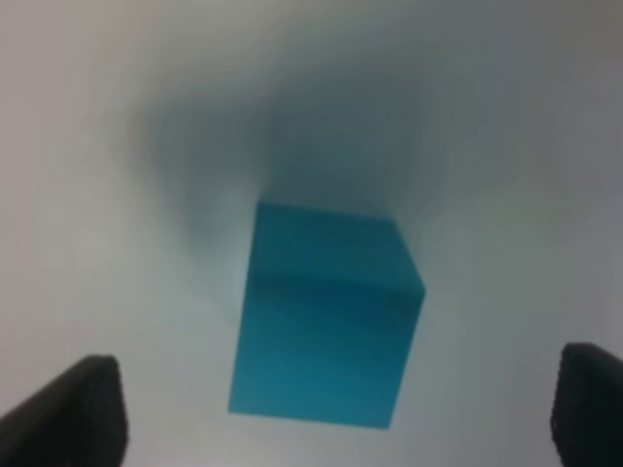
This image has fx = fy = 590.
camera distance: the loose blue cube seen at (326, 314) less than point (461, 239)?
yes
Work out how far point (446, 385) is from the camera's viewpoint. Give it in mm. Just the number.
190
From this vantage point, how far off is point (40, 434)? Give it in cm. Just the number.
8.8
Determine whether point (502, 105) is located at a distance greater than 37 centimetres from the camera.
no
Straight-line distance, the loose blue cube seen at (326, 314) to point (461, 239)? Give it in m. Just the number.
0.061
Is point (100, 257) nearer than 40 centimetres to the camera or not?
yes
